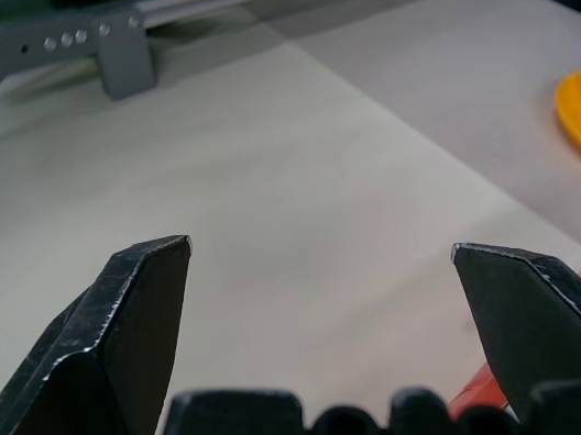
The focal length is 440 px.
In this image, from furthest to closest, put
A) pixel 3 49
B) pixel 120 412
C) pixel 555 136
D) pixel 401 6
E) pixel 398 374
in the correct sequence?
pixel 401 6 → pixel 555 136 → pixel 3 49 → pixel 398 374 → pixel 120 412

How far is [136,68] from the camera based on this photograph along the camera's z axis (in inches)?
13.57

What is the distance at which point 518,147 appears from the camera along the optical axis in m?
0.33

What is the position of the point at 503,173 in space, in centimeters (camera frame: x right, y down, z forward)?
(15.2, -3.2, 31.1)

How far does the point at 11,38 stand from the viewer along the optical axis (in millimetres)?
277

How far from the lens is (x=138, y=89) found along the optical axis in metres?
0.35

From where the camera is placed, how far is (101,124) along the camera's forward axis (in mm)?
325

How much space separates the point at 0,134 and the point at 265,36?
0.25 metres

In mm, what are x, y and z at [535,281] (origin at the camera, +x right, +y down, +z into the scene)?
(42, 11, 74)

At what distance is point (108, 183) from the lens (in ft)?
0.92

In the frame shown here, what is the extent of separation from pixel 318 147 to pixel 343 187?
1.77 inches

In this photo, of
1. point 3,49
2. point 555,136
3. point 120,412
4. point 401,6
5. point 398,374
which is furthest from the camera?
point 401,6

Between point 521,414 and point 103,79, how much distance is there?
34.9 cm

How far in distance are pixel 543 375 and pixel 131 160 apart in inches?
11.04

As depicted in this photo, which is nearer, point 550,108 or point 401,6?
point 550,108

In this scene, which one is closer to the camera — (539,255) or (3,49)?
(539,255)

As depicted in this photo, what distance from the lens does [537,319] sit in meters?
0.07

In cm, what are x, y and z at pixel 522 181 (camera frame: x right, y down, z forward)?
(16.2, -2.5, 30.5)

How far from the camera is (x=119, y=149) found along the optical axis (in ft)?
1.01

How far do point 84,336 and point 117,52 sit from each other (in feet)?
1.04

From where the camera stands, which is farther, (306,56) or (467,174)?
(306,56)

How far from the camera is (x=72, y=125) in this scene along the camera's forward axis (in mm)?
322

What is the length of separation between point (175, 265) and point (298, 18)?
43.2cm
